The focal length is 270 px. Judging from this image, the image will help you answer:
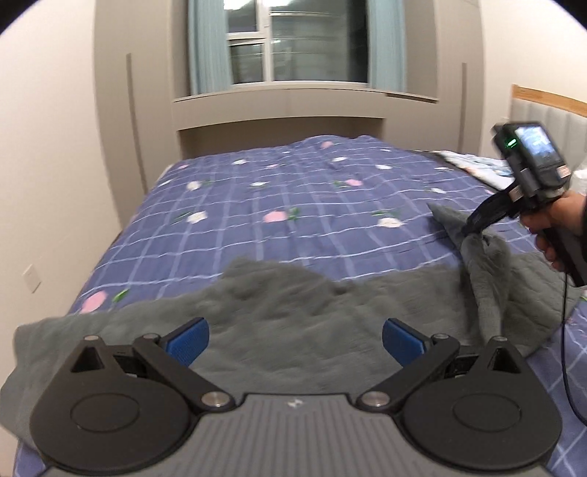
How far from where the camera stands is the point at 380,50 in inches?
67.55

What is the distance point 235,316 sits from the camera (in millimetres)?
248

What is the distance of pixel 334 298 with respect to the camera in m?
0.272

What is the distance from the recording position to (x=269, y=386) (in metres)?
0.196

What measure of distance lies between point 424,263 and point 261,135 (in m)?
1.626

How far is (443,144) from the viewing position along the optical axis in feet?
5.890

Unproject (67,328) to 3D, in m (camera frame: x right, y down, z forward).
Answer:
(-0.236, 0.076, 0.199)

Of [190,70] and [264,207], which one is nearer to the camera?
[264,207]

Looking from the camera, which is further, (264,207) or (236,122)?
(236,122)

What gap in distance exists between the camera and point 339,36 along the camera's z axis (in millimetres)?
1875

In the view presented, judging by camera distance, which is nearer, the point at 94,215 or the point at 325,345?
the point at 325,345

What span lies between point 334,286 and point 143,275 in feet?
0.912

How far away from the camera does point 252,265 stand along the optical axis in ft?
0.915

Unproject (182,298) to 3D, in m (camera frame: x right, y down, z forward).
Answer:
(-0.116, 0.044, 0.258)

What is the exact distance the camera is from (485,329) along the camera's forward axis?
20.0 cm

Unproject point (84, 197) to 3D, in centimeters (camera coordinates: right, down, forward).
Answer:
(-119.5, -32.5, 116.2)

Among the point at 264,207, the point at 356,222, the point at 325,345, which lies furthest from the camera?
the point at 264,207

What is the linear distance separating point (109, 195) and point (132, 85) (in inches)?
28.64

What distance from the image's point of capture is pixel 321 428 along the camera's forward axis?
0.164 ft

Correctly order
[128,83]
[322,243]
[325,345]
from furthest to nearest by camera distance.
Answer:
[128,83] > [322,243] > [325,345]

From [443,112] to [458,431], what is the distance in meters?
2.250

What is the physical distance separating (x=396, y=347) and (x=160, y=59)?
1810mm

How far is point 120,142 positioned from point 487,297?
1.885 m
